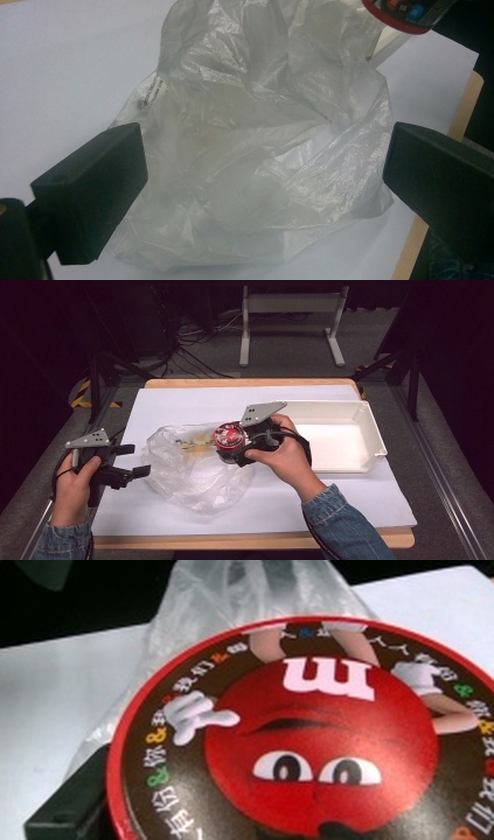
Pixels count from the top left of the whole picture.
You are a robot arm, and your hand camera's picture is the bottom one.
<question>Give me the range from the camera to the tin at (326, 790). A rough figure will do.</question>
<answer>3 in.</answer>
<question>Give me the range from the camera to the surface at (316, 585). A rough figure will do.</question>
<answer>9 in.</answer>
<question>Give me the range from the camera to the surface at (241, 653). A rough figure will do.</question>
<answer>4 in.</answer>
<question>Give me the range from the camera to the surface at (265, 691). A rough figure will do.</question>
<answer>3 in.</answer>
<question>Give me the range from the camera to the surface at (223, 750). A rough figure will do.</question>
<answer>3 in.</answer>
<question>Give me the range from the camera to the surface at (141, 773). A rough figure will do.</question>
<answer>3 in.</answer>
